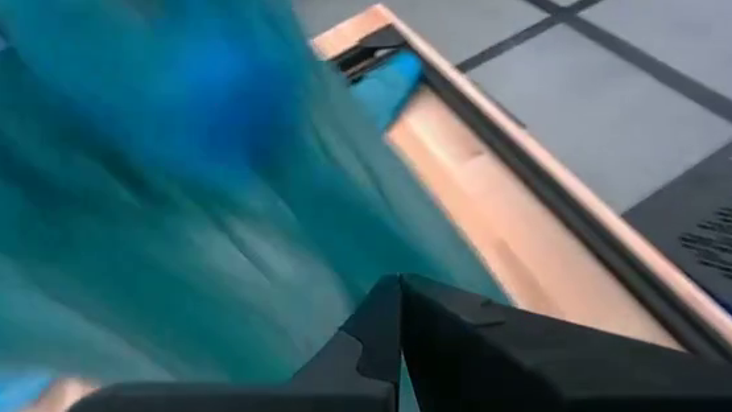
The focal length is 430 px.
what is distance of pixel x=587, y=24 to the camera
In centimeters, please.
Its depth is about 171.7 centimeters.
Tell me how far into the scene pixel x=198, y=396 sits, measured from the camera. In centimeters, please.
I'd say 3.6 centimeters.
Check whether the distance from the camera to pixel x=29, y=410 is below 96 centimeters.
Yes.
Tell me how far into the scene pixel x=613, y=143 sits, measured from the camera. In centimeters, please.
137.7 centimeters from the camera.
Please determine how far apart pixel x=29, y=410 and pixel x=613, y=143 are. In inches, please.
I'd say 60.9 inches.
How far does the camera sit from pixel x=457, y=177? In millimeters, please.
467 millimeters.
